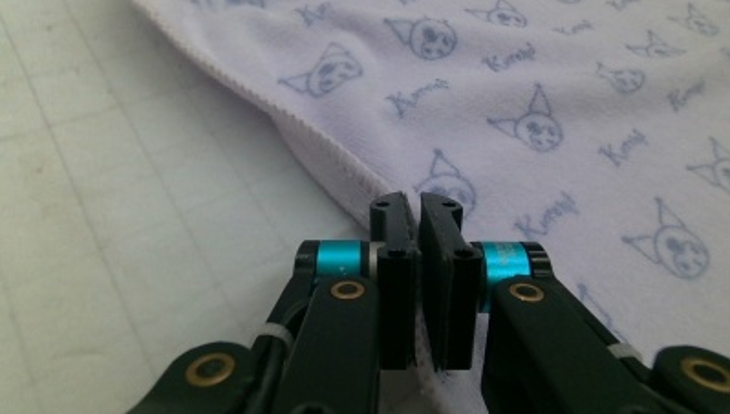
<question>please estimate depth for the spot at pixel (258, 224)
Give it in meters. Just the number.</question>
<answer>0.113</answer>
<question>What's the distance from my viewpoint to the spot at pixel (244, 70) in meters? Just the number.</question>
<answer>0.131</answer>
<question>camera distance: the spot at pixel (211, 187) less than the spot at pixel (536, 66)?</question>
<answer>yep</answer>
